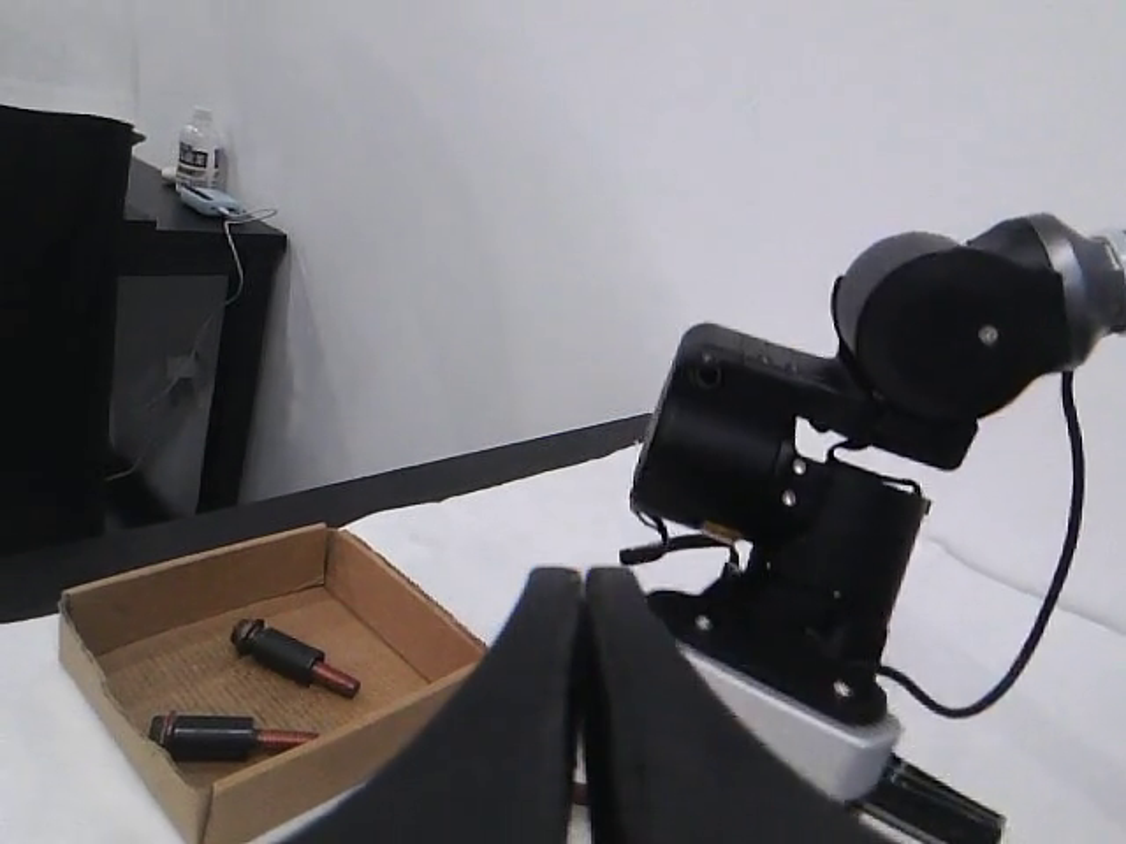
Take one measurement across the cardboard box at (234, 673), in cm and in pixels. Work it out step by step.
True span: about 17.0 cm
Edge pixels: (124, 750), (390, 565)
Span in pixels = sqrt((390 - 124)^2 + (750 - 565)^2) = 324 px
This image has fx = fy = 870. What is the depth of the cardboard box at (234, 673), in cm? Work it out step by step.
Depth = focal length * true span / span in pixels = 870 * 17.0 / 324 = 45.6 cm
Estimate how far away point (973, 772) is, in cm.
51.9
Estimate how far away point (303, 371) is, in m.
1.45
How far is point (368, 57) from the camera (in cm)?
122.4
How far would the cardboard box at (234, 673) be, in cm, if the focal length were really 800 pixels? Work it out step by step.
Depth = focal length * true span / span in pixels = 800 * 17.0 / 324 = 42.0 cm
